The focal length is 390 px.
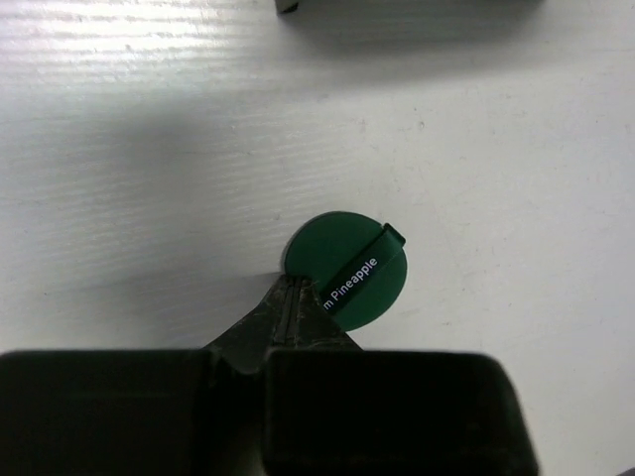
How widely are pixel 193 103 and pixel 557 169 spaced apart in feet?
0.528

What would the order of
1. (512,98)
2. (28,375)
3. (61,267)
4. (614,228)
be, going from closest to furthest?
(28,375), (61,267), (512,98), (614,228)

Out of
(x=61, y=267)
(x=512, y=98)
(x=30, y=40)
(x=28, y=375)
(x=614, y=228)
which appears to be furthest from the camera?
(x=614, y=228)

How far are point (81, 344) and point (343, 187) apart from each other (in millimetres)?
107

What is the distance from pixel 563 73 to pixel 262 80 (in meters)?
0.128

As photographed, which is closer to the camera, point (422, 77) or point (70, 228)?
point (70, 228)

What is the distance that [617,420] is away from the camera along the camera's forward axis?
11.06 inches

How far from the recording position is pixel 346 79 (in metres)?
0.132

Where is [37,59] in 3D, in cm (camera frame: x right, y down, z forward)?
(-7.3, -4.9, 10.3)

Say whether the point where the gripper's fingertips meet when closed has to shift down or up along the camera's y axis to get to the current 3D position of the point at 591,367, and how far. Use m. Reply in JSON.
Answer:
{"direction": "down", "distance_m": 0.063}

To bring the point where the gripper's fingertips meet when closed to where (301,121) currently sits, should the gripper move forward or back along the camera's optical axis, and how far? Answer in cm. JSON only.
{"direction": "back", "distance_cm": 1.8}

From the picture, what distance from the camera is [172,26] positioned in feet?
0.361

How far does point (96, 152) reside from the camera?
0.115 m

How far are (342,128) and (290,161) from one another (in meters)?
0.022

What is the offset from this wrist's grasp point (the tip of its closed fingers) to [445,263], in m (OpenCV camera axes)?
(0.066, -0.007, 0.025)

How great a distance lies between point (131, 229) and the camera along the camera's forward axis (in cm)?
12.5

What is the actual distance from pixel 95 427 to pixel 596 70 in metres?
0.215

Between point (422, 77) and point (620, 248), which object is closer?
point (422, 77)

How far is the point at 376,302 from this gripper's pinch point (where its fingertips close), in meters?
0.034

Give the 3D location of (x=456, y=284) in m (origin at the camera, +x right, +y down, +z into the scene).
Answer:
(0.069, 0.020, 0.181)

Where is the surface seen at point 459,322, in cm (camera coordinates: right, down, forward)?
(7.4, 4.0, 19.1)

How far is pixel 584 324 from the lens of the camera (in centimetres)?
22.7

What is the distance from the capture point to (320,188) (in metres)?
0.143

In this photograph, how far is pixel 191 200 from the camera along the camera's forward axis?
0.422 feet

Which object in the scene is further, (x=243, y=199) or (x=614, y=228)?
(x=614, y=228)

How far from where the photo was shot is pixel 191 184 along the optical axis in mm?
127
